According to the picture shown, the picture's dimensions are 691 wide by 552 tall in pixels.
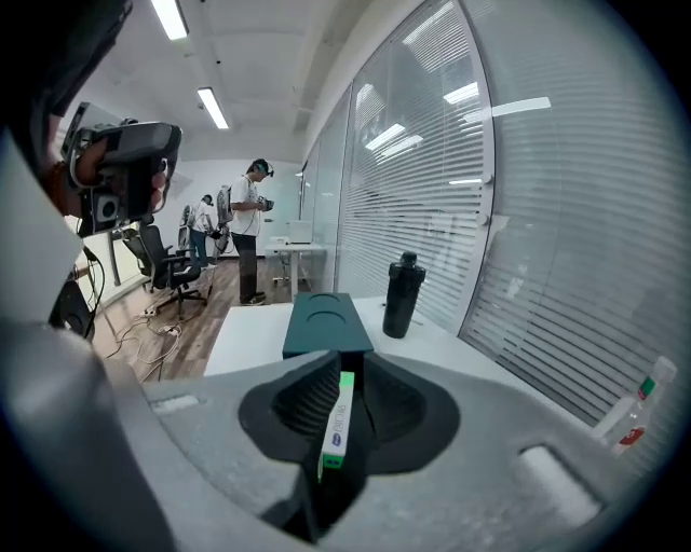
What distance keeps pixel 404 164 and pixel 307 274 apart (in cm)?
267.0

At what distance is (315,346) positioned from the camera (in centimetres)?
25.5

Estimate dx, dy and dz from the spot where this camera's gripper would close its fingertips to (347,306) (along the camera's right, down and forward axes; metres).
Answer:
(0.011, 0.040, 0.302)

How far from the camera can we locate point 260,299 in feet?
7.10

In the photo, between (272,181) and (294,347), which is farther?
(272,181)

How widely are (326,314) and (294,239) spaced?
1.71 meters

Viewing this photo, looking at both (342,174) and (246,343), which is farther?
(342,174)

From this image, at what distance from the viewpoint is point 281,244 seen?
5.920 feet

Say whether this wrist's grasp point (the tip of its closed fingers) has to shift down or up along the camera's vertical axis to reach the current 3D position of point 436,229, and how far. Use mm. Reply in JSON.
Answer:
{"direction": "up", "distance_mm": 185}

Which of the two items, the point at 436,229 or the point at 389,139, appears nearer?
the point at 436,229

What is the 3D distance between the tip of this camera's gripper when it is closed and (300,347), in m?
0.17

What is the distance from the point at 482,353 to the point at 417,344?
0.19 m

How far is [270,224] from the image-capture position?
3804 mm

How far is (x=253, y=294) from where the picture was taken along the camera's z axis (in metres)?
2.03

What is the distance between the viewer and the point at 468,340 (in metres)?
0.37

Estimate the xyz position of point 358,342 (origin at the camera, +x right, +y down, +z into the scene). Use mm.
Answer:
(24, 129, 275)

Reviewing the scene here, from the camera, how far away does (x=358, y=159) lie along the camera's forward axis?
93.6 cm

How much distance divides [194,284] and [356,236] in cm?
309.7

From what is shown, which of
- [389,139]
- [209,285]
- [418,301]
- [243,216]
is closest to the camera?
[418,301]

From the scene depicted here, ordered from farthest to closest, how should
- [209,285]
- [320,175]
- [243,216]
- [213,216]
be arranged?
[213,216]
[209,285]
[320,175]
[243,216]

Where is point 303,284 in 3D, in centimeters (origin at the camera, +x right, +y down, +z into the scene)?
(-76.1, 25.4, 291.5)

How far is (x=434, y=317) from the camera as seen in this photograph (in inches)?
19.20

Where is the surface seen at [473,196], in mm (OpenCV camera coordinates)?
(339, -195, 343)

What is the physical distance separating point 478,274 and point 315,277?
2.10 meters

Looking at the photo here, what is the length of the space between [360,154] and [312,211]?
1599mm

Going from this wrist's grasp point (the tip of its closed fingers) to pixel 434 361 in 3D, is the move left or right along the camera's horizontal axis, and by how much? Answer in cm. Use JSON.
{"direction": "right", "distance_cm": 20.9}

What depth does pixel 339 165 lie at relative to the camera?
49.62 inches
